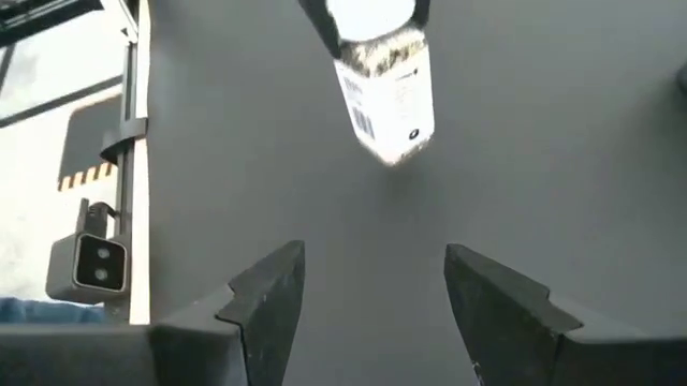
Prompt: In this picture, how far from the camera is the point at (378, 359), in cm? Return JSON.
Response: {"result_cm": 23.1}

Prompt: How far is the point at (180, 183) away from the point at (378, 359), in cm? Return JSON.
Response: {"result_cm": 23.6}

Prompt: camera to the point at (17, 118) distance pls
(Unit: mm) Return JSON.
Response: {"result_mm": 1822}

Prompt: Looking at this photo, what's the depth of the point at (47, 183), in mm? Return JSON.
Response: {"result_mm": 1565}

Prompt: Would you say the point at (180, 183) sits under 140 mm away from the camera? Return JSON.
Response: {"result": false}

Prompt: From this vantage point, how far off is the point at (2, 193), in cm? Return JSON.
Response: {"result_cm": 160.5}

